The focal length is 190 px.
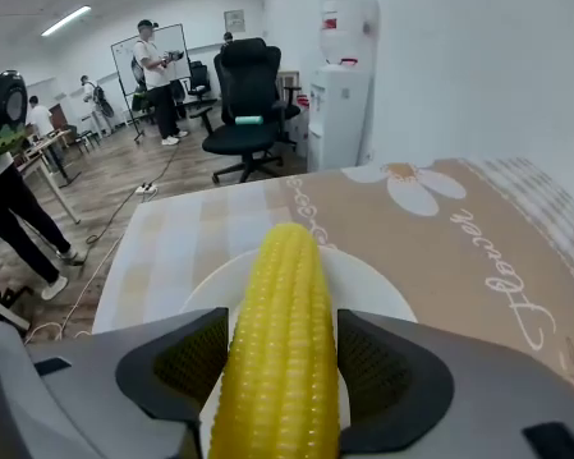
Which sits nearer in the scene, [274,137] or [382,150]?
[382,150]

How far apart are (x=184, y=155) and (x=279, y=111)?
1557mm

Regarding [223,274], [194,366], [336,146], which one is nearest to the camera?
[194,366]

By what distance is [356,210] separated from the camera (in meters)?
0.198

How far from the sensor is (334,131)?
110.5cm

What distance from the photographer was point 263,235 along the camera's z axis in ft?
0.580

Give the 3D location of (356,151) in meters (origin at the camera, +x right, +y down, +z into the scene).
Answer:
(0.482, -0.537, 1.240)

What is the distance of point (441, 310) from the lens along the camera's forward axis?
12.1 centimetres

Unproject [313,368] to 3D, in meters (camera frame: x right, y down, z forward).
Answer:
(0.011, 0.055, 0.068)

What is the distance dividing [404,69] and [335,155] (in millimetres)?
663

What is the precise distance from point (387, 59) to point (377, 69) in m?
0.102

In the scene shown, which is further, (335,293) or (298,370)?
(335,293)

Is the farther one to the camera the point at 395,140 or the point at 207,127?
the point at 207,127

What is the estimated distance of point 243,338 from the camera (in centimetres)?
7.6

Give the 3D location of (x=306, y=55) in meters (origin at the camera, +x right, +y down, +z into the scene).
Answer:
(0.224, -1.924, 1.676)

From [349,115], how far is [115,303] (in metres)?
1.306

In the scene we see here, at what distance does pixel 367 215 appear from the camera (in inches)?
7.55

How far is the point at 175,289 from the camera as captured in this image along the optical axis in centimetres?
14.0

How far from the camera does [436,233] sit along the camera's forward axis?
0.563ft

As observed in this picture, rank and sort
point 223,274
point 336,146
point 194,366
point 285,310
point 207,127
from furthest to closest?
point 207,127 > point 336,146 > point 223,274 > point 285,310 > point 194,366

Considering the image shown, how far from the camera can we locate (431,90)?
0.580 m

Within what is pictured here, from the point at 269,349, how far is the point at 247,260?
0.251 feet

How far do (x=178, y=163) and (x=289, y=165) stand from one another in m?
1.299
